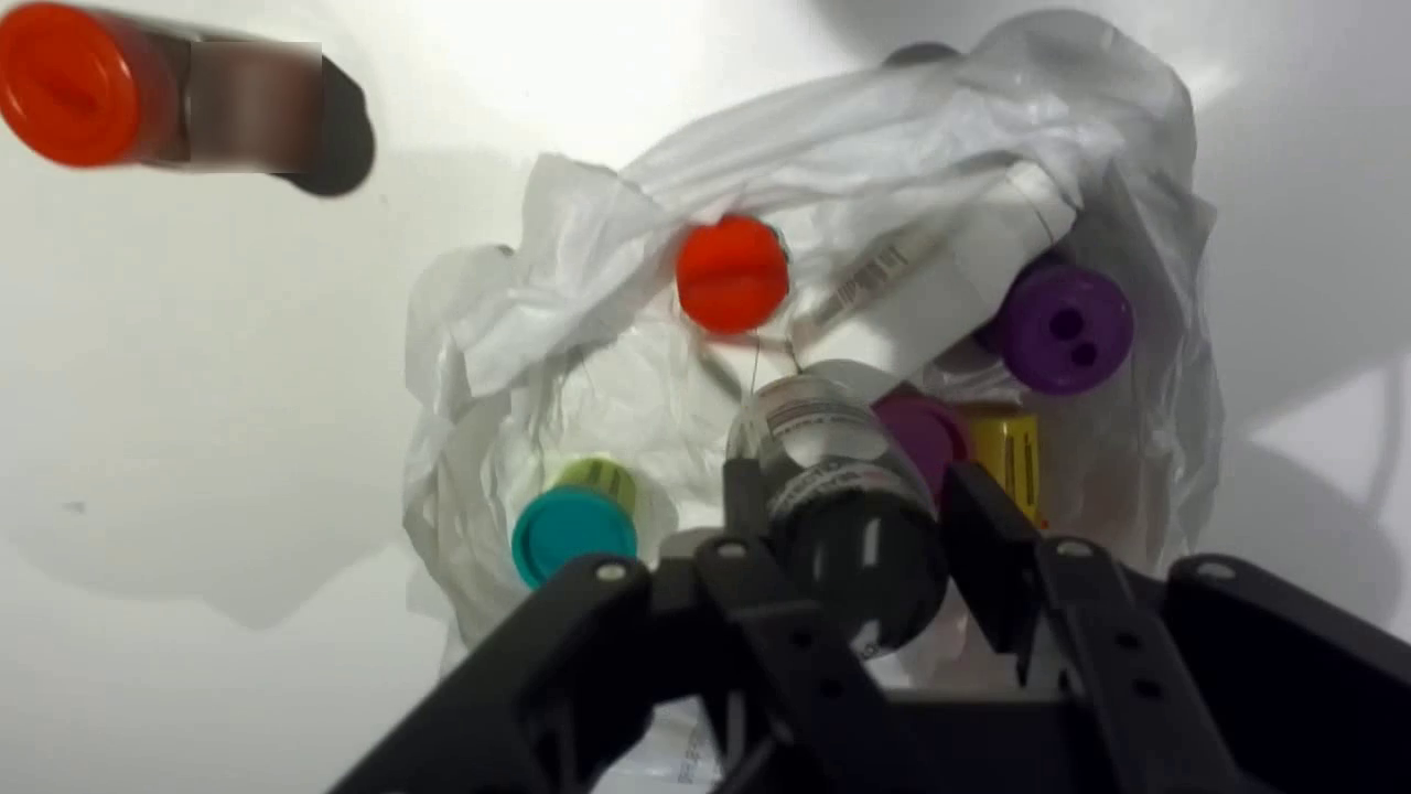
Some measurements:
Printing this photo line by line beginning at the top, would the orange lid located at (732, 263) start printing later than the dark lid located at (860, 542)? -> No.
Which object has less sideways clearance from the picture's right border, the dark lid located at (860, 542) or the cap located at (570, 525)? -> The dark lid.
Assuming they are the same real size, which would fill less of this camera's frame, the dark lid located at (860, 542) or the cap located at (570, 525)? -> The cap.
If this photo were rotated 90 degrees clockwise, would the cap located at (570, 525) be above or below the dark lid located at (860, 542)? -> Above.
